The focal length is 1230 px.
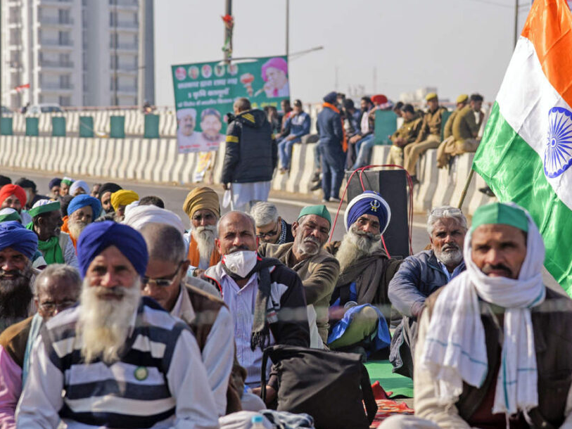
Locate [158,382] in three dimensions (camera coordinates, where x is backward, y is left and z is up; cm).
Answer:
(-423, 44, -58)

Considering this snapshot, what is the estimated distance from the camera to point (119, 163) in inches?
1251

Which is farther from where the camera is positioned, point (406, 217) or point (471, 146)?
point (471, 146)

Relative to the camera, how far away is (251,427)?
15.9 ft

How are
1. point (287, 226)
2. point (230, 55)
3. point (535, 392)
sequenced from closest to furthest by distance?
point (535, 392)
point (287, 226)
point (230, 55)

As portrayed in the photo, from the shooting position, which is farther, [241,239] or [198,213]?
[198,213]

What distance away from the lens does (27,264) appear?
6.59 meters

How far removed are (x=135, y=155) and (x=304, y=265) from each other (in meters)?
23.1

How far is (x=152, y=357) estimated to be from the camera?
421cm

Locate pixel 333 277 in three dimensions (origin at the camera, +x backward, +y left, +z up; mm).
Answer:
(-8214, -316, -422)

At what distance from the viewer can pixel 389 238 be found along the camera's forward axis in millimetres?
10914

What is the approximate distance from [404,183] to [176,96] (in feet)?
32.4

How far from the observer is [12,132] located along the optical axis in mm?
45626

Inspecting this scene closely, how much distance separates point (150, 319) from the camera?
4267 millimetres

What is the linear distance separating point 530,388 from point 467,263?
1.63 feet

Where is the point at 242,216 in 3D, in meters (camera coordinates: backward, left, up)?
(-7.04, 0.25, -0.01)

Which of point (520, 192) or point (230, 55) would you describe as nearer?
point (520, 192)

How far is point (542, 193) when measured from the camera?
797 centimetres

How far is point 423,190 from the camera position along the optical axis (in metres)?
21.4

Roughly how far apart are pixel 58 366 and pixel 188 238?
4.58 meters

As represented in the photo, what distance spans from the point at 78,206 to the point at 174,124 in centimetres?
4269

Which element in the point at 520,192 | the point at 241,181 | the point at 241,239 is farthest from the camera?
the point at 241,181

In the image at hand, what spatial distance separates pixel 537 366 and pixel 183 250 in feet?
4.89
